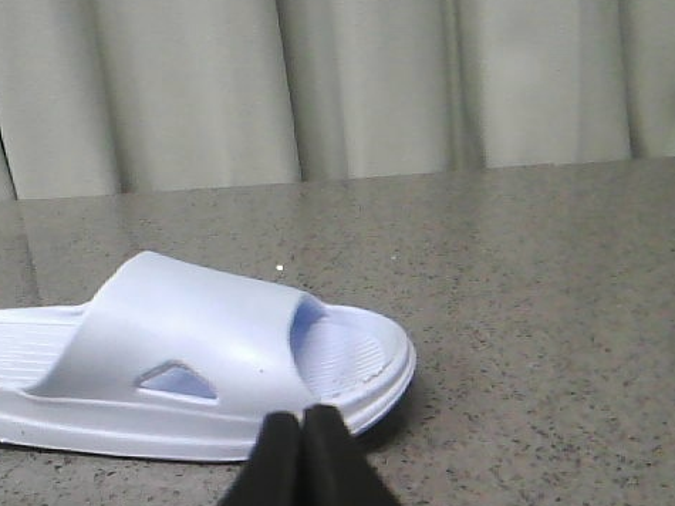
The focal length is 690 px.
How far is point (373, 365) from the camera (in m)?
0.274
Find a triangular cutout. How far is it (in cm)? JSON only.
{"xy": [178, 378], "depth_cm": 26.4}
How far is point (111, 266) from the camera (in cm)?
47.1
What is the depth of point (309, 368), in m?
0.290
